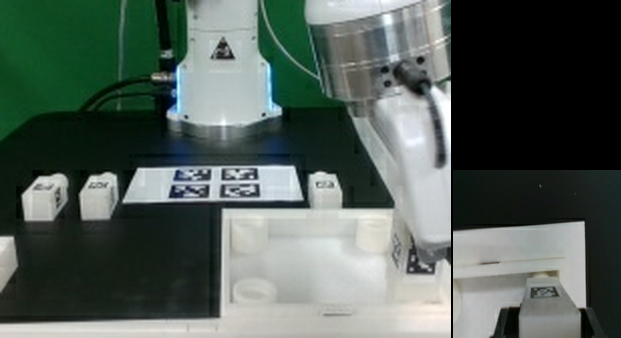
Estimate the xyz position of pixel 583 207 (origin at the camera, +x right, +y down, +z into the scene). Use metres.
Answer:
(0.057, -0.032, 0.150)

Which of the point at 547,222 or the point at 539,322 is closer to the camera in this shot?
the point at 539,322

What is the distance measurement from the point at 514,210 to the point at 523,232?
0.038 meters

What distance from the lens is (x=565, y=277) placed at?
0.125 m

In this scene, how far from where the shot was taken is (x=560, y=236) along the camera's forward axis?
12.3 cm

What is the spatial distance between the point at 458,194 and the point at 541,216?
10.8cm

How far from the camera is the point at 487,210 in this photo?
6.04 inches

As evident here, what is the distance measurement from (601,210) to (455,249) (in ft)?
0.565

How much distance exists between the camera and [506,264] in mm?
126

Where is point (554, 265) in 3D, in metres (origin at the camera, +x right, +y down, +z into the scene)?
(0.017, 0.008, 0.125)

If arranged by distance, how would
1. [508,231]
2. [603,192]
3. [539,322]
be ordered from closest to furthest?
[539,322] → [508,231] → [603,192]

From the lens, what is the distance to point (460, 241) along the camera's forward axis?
0.127 meters

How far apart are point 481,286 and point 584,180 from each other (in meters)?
0.153

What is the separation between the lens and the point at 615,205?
0.487 feet

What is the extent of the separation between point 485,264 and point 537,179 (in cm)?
8.4

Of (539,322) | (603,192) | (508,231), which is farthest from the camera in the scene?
(603,192)

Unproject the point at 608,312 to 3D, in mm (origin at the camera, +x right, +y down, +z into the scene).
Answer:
(91, 43, 154)

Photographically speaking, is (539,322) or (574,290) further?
(574,290)

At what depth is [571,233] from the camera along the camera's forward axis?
123 millimetres

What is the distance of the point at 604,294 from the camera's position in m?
0.153

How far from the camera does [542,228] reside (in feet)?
0.405

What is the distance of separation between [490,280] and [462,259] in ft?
0.122

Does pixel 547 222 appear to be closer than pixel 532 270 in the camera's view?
No
